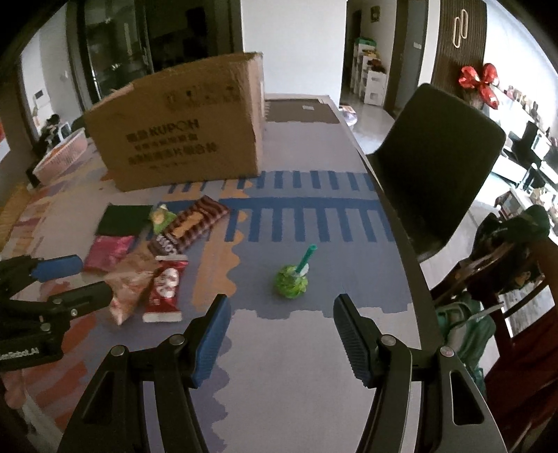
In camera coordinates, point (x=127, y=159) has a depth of 0.219m.
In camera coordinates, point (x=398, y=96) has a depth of 2.422m.
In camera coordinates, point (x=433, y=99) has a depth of 0.419m.
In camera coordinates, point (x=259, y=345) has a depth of 0.147m.
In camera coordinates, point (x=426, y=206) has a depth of 0.500m.
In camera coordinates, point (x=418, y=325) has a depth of 0.147m.
